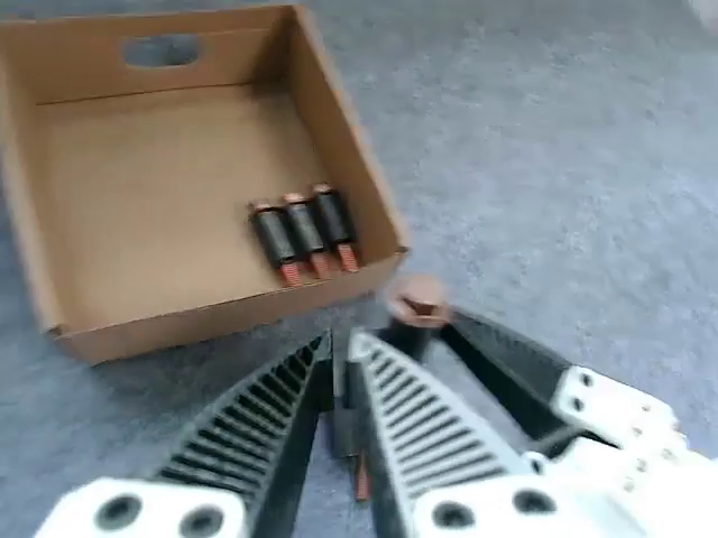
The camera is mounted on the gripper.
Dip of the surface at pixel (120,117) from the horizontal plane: 2°
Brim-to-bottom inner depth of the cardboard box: 6.2 cm
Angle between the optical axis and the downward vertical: 28°
